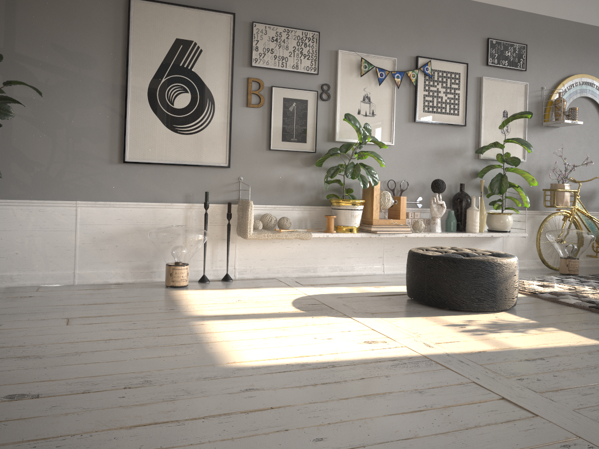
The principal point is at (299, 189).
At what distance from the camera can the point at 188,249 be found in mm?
3625

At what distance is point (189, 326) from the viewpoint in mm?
2685

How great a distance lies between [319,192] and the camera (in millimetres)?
4438

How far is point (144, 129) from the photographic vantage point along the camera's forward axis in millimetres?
3884

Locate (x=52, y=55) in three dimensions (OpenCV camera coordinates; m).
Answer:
(-1.75, -0.95, 3.67)

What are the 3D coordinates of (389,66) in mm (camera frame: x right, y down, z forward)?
(813, -1101, 4658)

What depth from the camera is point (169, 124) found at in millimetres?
3951

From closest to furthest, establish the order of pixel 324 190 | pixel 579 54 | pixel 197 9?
pixel 197 9 < pixel 324 190 < pixel 579 54

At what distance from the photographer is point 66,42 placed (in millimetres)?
3702

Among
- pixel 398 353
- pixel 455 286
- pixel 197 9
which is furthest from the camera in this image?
pixel 197 9

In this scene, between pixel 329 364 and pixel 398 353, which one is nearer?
pixel 329 364

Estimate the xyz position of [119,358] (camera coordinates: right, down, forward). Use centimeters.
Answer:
(-75, 71, 215)

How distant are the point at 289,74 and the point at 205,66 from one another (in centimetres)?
71

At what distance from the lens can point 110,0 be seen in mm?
3809

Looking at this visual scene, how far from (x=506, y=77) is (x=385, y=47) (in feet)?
4.61

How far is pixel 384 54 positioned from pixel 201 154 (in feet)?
6.24

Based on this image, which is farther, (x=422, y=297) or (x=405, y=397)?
(x=422, y=297)

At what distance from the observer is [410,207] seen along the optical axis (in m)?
4.78

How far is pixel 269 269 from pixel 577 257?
2942 millimetres

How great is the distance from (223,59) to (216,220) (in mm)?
1276

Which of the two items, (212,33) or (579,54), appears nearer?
(212,33)

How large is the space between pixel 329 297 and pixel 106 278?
5.40ft

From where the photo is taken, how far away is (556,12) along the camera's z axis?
17.8 ft
